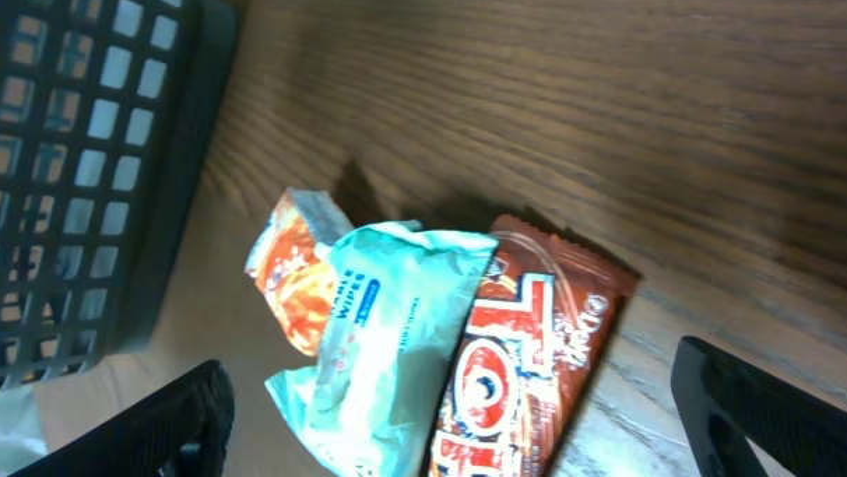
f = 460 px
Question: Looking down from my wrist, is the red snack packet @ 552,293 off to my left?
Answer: Nope.

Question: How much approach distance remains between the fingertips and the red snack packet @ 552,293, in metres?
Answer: 0.052 m.

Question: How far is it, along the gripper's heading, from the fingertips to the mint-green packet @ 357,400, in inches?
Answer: 2.1 in.

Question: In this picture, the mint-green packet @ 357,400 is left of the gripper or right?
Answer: Left.

